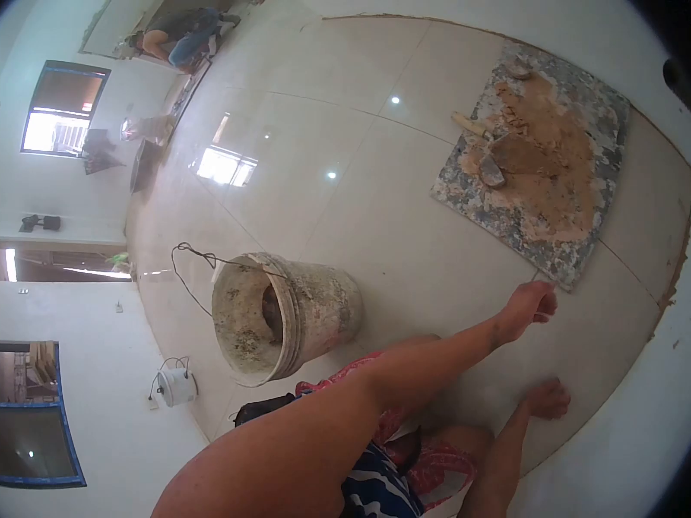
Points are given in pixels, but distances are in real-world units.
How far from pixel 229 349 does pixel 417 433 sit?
0.50m

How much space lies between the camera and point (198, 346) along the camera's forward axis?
1373mm

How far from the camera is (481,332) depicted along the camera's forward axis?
14.04 inches

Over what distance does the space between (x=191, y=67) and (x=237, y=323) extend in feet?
8.42

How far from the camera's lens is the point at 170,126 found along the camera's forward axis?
1.83 meters

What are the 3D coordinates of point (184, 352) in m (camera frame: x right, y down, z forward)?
(-1.038, 0.610, 1.424)

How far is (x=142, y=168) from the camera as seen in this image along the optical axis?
1873mm

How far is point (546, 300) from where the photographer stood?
37.3 cm

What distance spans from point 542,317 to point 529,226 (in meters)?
0.21

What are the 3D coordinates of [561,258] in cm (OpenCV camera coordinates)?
(48.4, -0.8, 44.9)

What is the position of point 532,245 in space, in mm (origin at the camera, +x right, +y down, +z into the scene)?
(424, -35, 494)

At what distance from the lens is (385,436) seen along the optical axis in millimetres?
431

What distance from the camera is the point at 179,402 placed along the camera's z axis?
119.9 centimetres

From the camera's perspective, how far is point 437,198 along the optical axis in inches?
24.77

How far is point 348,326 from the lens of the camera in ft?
2.23
